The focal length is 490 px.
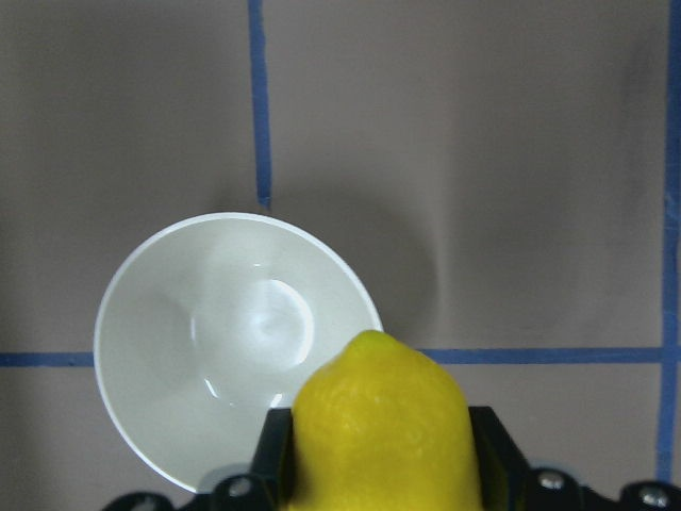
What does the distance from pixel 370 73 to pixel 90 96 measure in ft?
0.581

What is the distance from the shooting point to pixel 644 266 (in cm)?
29.5

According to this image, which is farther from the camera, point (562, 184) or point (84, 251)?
point (84, 251)

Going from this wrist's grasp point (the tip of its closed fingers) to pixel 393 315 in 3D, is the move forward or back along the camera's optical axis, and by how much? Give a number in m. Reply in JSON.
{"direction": "forward", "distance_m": 0.153}

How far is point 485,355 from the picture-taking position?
31.0 cm

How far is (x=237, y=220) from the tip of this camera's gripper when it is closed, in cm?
12.9

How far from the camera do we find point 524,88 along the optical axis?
289mm

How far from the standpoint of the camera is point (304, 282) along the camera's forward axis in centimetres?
30.4

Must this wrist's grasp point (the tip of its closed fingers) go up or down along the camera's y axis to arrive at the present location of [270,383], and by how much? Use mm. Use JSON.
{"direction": "down", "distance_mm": 25}

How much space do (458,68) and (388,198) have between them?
86 millimetres

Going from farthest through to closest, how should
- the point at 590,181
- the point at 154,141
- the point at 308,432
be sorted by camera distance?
1. the point at 154,141
2. the point at 590,181
3. the point at 308,432

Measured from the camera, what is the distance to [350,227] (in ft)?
1.012

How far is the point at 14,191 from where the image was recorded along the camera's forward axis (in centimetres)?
32.5

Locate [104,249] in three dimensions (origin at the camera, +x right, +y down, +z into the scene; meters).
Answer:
(-0.156, -0.004, 0.325)

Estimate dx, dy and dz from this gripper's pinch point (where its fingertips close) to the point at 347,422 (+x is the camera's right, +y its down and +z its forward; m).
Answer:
(-0.010, -0.013, -0.027)

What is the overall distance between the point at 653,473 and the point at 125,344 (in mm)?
329

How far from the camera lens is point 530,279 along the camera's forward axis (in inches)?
11.89

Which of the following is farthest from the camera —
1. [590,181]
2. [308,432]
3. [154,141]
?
[154,141]

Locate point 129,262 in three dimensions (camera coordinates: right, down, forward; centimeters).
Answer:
(-10.8, 0.3, 25.0)

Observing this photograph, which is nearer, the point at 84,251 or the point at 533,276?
the point at 533,276

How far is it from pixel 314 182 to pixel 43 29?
0.198 metres

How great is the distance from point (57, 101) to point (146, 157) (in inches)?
2.65

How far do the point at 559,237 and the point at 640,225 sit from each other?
0.047 m

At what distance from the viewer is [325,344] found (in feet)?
1.005

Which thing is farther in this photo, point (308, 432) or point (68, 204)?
point (68, 204)

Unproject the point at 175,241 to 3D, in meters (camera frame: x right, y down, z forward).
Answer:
(-0.087, -0.007, 0.256)

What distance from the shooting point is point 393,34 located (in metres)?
0.292
